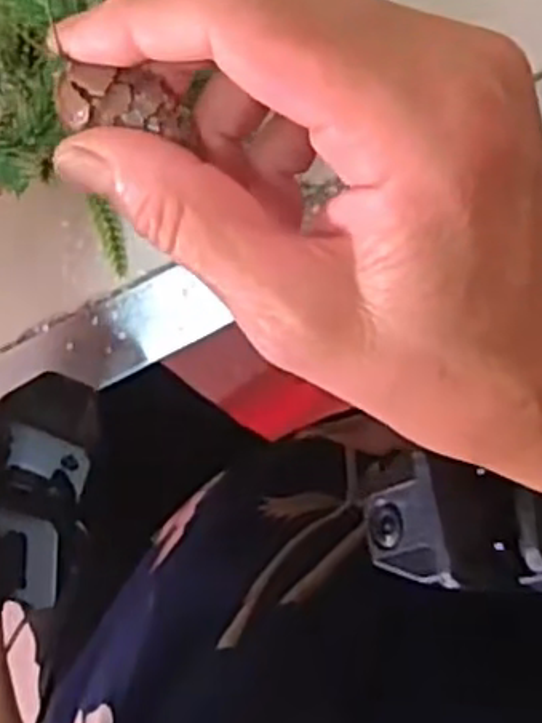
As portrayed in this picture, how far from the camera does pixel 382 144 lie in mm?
159

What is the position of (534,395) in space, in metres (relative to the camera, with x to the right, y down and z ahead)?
(0.049, 0.005, 0.186)

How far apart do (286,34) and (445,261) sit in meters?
0.049

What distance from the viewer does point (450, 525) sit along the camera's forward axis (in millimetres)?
237

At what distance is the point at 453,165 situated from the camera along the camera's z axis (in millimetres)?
157

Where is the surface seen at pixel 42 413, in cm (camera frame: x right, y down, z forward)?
(-6.6, 1.4, 27.0)

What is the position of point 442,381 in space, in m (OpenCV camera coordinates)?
(0.031, 0.002, 0.181)

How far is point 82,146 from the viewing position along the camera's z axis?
7.06 inches

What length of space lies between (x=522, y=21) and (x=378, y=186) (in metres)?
0.203

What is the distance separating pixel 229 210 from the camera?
0.592 ft

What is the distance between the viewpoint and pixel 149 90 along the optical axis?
0.604ft

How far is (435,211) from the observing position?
16.2 centimetres

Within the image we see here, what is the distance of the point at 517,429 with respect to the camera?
0.190m

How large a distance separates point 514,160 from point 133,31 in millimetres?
74

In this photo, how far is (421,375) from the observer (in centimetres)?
18.1
